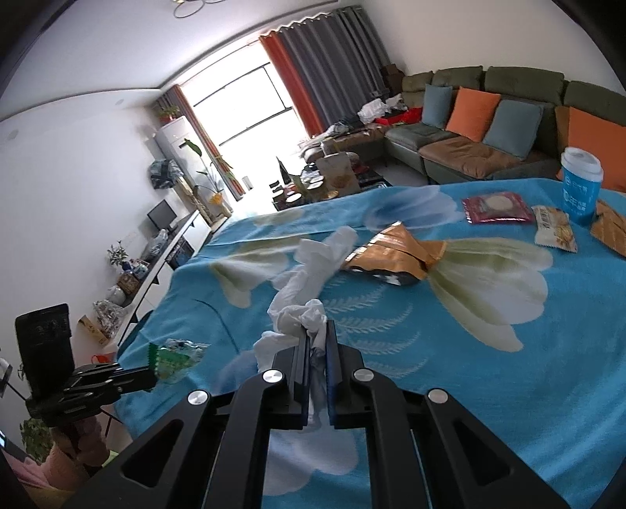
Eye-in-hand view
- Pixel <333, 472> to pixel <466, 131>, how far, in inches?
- 74.6 inches
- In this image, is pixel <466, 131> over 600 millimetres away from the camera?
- yes
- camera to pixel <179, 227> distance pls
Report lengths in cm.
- 251.4 centimetres
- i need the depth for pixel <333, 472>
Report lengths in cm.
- 11.6 centimetres
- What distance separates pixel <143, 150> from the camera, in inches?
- 92.3 inches
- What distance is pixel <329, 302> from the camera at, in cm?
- 23.0 centimetres
